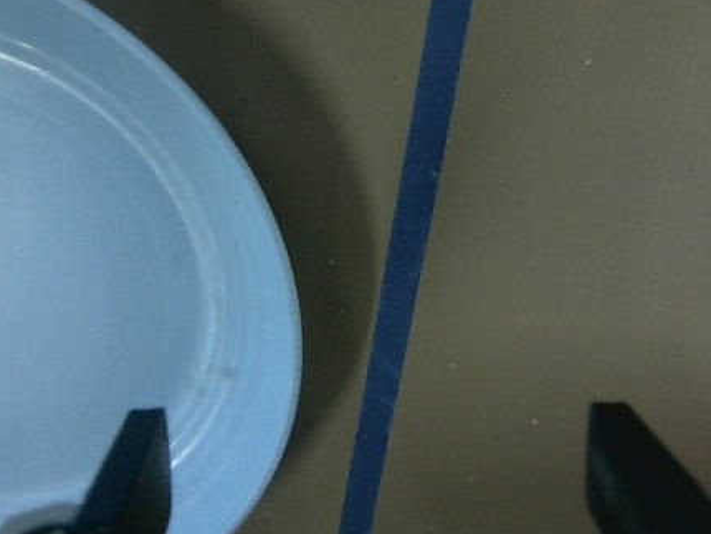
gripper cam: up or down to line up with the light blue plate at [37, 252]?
up
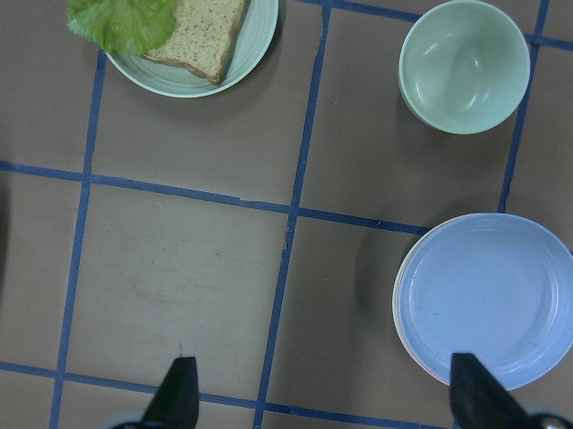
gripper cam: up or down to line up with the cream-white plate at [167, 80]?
up
